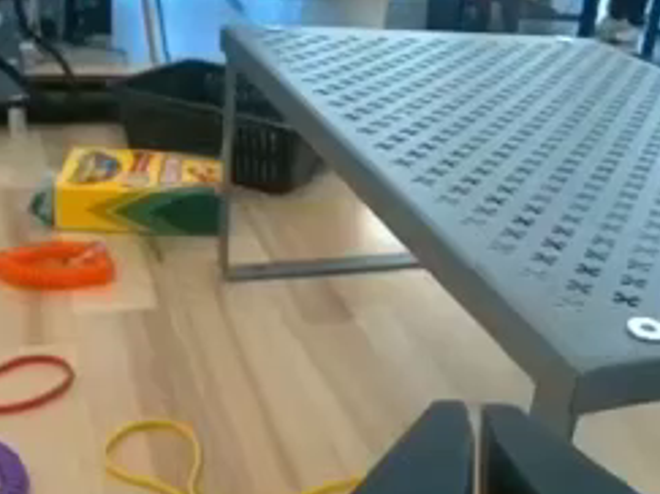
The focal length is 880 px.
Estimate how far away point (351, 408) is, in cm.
39.2
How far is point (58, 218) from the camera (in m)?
0.513
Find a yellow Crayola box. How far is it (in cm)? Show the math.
Pixel: (123, 188)
Edges: (55, 187), (218, 196)
Apparent size = √((218 - 55)² + (196 - 187)²) = 163 px
Real size ≈ 9.3 cm
Depth = focal length × real size / apparent size = 880 × 9.3 / 163 = 50.2 cm
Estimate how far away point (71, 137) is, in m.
0.666
